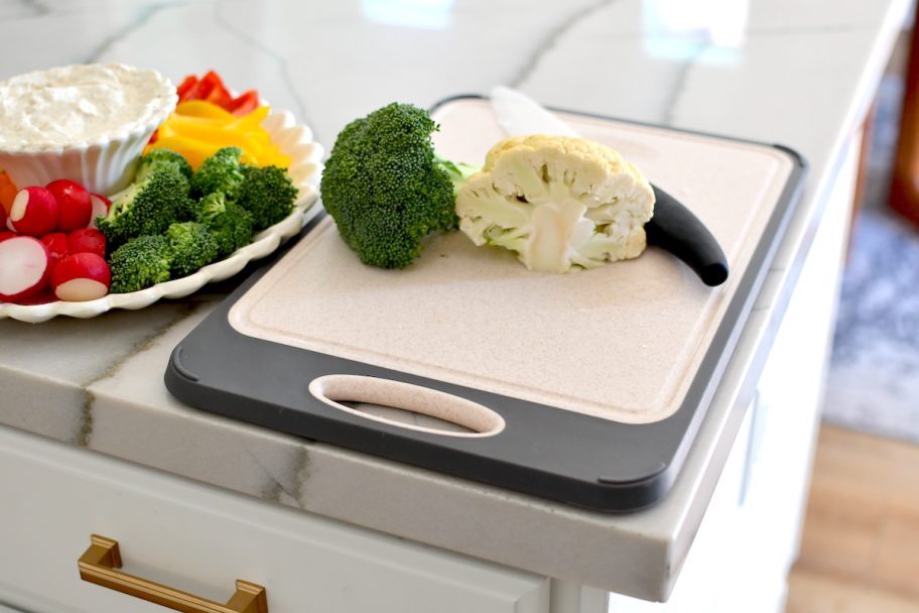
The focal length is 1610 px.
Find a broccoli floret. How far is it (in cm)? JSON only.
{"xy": [390, 186], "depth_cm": 98.1}
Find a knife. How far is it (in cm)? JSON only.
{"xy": [667, 207], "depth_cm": 101.5}
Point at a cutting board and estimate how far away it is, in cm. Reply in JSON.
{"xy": [504, 334], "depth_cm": 94.9}
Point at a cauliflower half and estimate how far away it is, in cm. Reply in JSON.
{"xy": [557, 204], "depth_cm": 98.1}
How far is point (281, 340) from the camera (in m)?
0.94
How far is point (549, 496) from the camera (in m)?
0.84
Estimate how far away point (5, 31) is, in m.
1.43
